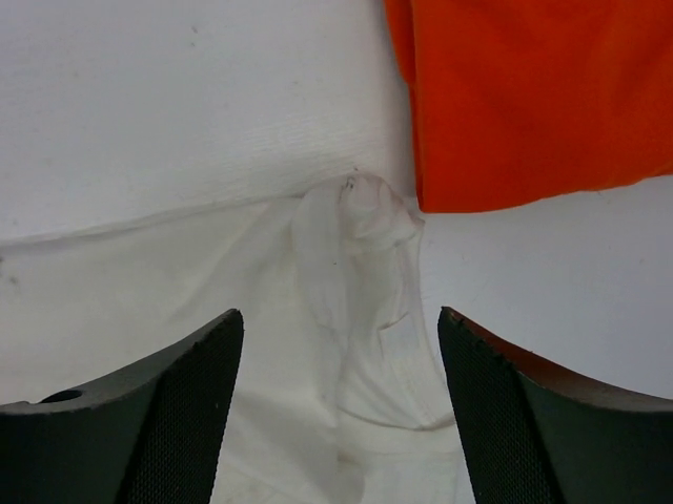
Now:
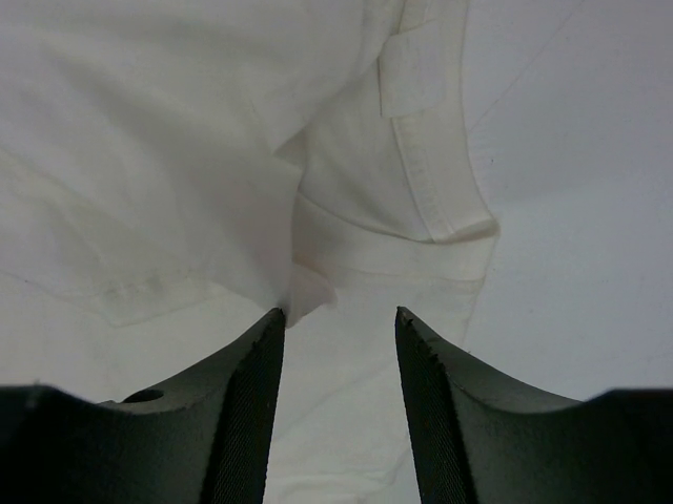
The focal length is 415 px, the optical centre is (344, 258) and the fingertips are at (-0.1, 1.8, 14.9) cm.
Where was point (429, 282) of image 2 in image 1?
[426, 456]
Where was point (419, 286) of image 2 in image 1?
[419, 458]
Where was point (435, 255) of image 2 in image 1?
[426, 438]
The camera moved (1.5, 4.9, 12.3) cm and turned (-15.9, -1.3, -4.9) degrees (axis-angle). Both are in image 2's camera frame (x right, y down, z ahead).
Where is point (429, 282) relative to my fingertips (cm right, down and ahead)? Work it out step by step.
Match in image 1: (426, 456)
Lens distortion: small
Corrected for the turn = (426, 456) rotated by (15.9, 1.3, 4.9) degrees = (417, 335)
Disparity in y = 335 - 282 = 53 px
Pixels from centre = 335 - 258 = 77 px
Depth = (focal length * move down - pixels from centre * move ahead) / disparity = (415 * 4.9 - 77 * 12.3) / 53 = (2033.5 - 947.1) / 53 = 1086.4 / 53 = 20.5 cm
Right of the camera = (x - centre x) * depth / focal length = (429 - 344) * 20.5 / 415 = 4.2 cm
Down from the camera = (y - centre y) * depth / focal length = (282 - 258) * 20.5 / 415 = 1.2 cm
Offset = (right, down, depth) - fingertips = (4.2, 1.2, 20.5) - (-0.1, 1.8, 14.9) = (4.3, -0.6, 5.6) cm
Between the fingers? no
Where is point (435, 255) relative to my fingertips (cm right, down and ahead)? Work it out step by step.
Match in image 1: (426, 438)
Lens distortion: small
Corrected for the turn = (426, 438) rotated by (15.9, 1.3, 4.9) degrees = (419, 320)
Disparity in y = 320 - 255 = 65 px
Pixels from centre = 320 - 258 = 62 px
Depth = (focal length * move down - pixels from centre * move ahead) / disparity = (415 * 4.9 - 62 * 12.3) / 65 = (2033.5 - 762.6) / 65 = 1270.9 / 65 = 19.6 cm
Right of the camera = (x - centre x) * depth / focal length = (435 - 344) * 19.6 / 415 = 4.3 cm
Down from the camera = (y - centre y) * depth / focal length = (255 - 258) * 19.6 / 415 = -0.1 cm
Offset = (right, down, depth) - fingertips = (4.3, -0.1, 19.6) - (-0.1, 1.8, 14.9) = (4.4, -1.9, 4.7) cm
Between the fingers? no
